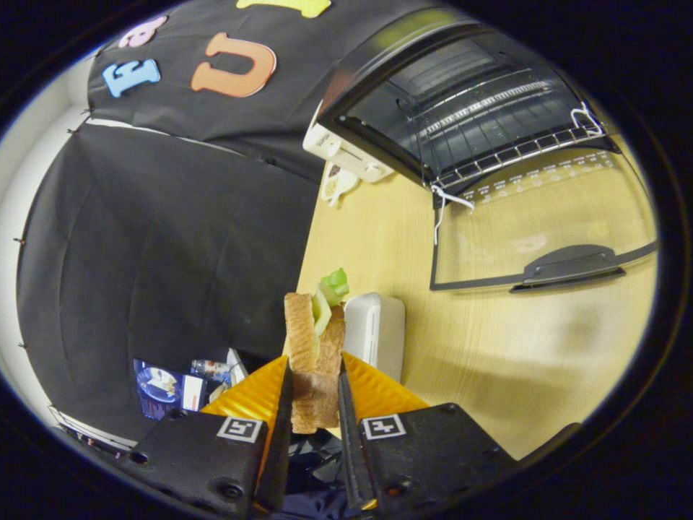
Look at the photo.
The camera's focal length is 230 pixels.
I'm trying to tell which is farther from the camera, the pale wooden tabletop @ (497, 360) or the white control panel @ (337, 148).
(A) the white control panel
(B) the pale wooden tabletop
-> A
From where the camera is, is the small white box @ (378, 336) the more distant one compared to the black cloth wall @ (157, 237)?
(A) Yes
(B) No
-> B
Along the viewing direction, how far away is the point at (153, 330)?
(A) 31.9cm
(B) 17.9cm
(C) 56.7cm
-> C
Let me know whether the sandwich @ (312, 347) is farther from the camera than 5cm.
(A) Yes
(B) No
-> A
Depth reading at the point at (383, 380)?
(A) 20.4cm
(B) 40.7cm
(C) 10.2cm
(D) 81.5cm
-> C
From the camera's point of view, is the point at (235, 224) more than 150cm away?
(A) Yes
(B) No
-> B
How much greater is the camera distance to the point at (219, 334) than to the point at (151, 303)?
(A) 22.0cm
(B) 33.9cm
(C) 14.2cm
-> C
